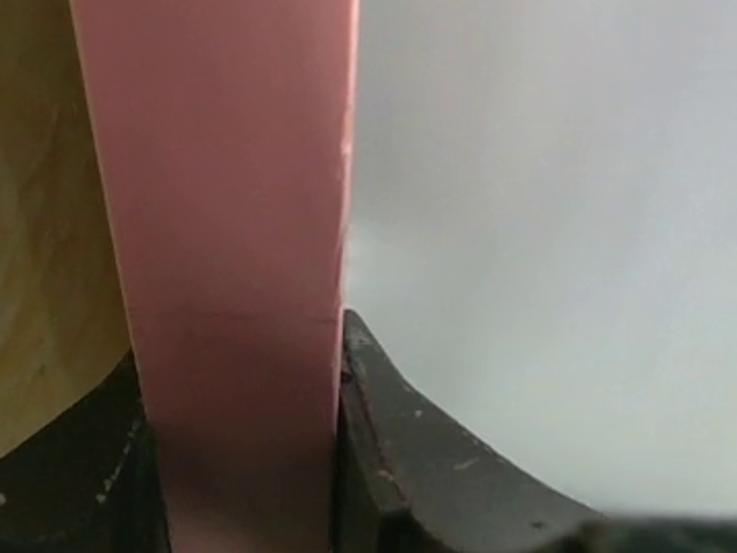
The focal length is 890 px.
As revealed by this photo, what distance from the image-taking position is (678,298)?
0.676 meters

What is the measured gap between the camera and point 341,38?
0.215 feet

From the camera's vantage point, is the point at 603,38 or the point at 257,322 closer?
the point at 257,322

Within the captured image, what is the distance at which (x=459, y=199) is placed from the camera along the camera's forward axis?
25.85 inches

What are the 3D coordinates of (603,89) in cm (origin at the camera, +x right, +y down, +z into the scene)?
(14.6, -11.8, 57.4)

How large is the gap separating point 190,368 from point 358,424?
0.069ft

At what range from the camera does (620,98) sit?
22.67 inches

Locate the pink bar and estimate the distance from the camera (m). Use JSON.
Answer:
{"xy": [223, 133], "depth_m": 0.069}

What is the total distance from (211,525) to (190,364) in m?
0.028

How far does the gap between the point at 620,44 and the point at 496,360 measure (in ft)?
0.983

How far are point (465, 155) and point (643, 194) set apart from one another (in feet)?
0.393

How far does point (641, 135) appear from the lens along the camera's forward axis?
59.2cm

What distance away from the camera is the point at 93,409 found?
98mm

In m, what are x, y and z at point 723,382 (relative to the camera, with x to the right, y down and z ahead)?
(0.266, 0.079, 0.719)

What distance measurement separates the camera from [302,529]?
105 millimetres

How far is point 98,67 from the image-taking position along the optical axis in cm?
6.4

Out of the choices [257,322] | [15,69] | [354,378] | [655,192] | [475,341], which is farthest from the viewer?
[475,341]

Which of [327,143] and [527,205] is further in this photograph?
[527,205]
